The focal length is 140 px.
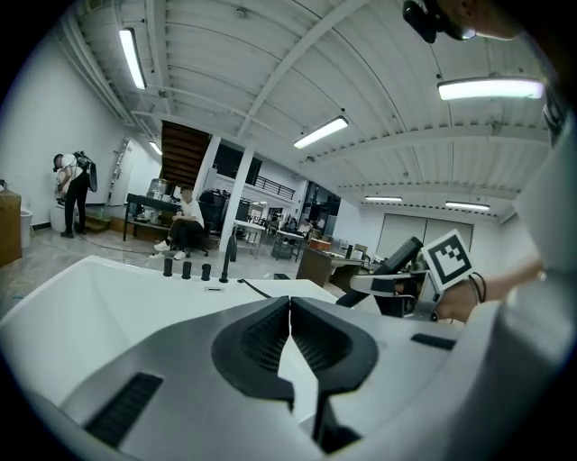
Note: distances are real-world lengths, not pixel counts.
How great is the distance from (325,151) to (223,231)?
10.285 ft

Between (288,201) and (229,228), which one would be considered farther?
(288,201)

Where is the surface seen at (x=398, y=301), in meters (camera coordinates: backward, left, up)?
(-0.168, -0.175, -0.114)

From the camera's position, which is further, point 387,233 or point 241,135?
point 387,233

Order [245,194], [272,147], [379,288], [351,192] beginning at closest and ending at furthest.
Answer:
1. [379,288]
2. [272,147]
3. [351,192]
4. [245,194]

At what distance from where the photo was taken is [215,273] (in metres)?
2.00

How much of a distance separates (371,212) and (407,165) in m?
2.90

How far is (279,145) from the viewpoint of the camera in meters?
3.23

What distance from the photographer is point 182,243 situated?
6.735 feet

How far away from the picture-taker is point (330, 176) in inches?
168.50

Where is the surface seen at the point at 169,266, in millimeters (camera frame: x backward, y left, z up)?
(-555, 603, -186)

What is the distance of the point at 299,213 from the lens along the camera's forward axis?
5.94 m

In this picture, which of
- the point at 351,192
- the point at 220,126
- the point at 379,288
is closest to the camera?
the point at 379,288

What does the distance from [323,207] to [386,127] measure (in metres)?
4.01

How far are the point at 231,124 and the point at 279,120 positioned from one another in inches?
49.53

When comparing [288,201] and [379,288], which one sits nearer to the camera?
[379,288]

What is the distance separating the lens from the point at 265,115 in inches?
86.69

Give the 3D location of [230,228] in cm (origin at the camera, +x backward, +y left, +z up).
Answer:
(-310.3, 137.8, 3.7)

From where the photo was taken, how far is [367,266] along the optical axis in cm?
505.8

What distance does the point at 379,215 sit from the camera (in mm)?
4845

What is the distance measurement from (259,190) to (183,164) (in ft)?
10.41

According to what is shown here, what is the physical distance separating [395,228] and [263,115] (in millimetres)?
5767

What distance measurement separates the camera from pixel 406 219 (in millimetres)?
4350
